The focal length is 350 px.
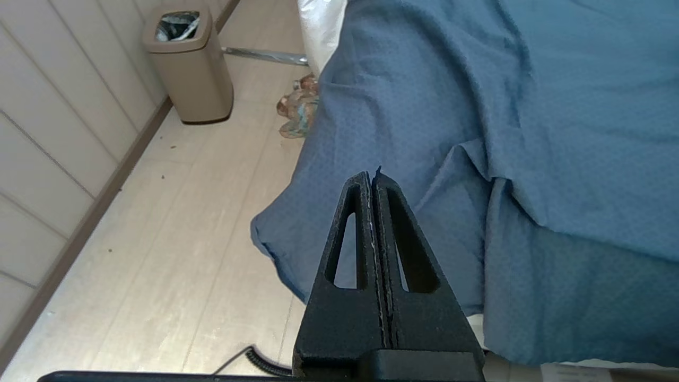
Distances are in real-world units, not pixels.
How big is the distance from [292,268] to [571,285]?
29.7 centimetres

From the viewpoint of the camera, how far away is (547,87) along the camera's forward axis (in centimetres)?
34.7

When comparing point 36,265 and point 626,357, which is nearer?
point 626,357

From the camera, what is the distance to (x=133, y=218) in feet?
3.553

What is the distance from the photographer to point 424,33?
38.3cm

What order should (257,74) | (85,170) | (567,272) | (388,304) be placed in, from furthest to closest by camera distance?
(257,74) > (85,170) > (567,272) > (388,304)

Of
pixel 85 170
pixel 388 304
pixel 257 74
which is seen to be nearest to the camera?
pixel 388 304

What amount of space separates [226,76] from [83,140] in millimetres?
501

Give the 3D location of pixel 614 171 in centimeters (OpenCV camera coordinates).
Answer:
(24.3, -2.3, 30.1)

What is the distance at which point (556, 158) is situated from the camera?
0.302 meters

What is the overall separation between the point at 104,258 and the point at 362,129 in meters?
1.007

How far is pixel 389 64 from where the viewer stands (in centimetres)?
36.6

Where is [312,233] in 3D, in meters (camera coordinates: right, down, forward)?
(-0.028, 0.038, 0.360)

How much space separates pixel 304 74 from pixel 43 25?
34.52 inches

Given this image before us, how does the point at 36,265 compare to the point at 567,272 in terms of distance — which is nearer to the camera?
the point at 567,272

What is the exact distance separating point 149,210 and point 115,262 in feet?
0.607

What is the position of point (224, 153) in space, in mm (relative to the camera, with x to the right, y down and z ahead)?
(-415, -155, 1232)

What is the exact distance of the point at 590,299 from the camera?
326 millimetres

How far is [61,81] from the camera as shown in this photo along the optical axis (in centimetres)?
89.5

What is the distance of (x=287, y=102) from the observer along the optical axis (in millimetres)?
1314

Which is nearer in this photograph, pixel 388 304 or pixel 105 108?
pixel 388 304

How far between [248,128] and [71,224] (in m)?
0.634

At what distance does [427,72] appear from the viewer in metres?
0.352
